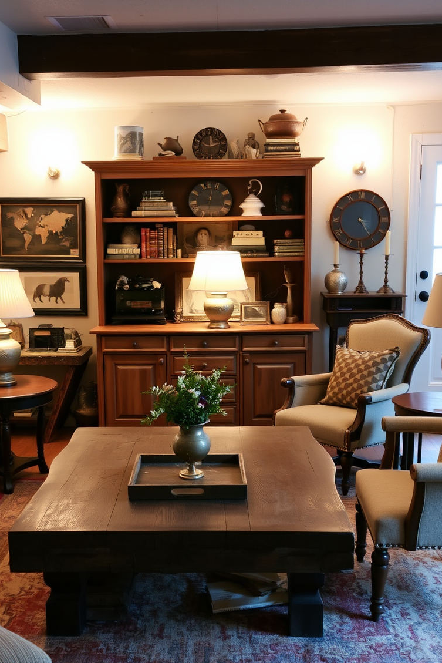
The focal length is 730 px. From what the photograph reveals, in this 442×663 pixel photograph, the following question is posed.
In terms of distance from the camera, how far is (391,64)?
408 cm

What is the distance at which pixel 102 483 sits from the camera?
121 inches

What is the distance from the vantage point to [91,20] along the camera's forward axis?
3834 mm

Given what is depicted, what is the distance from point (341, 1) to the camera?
3.62 meters

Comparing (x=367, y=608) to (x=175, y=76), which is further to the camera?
(x=175, y=76)

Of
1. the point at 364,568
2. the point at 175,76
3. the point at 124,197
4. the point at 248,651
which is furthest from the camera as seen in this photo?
the point at 124,197

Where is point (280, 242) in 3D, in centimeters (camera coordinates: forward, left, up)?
(558, -45, 67)

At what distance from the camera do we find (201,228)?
5797 mm

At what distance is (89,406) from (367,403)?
7.76ft

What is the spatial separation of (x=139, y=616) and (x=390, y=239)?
3.84 m

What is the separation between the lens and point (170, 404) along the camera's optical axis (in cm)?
296

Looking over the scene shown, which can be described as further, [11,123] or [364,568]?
[11,123]

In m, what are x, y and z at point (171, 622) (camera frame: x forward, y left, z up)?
(2.90, 0.20, -1.18)

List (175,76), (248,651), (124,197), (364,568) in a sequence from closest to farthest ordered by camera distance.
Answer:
(248,651) < (364,568) < (175,76) < (124,197)

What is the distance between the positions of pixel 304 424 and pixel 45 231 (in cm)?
271

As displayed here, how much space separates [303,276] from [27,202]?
7.37 ft

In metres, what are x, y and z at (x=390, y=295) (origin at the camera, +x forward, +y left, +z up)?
(5.54, -1.27, 0.27)

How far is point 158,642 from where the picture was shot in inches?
109

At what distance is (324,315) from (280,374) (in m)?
0.76

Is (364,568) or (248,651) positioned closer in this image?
(248,651)

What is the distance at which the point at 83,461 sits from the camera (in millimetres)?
3356

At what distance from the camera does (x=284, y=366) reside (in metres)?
5.38

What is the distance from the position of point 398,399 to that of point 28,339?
121 inches
